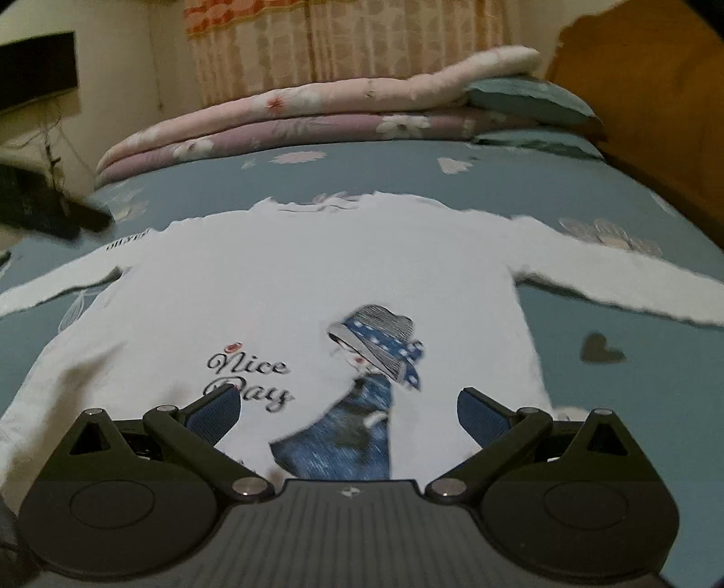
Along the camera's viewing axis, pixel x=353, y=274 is 31.2 cm out.
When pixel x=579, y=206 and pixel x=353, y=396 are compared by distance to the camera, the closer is pixel x=353, y=396.
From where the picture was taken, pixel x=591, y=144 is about 74.6 cm away.
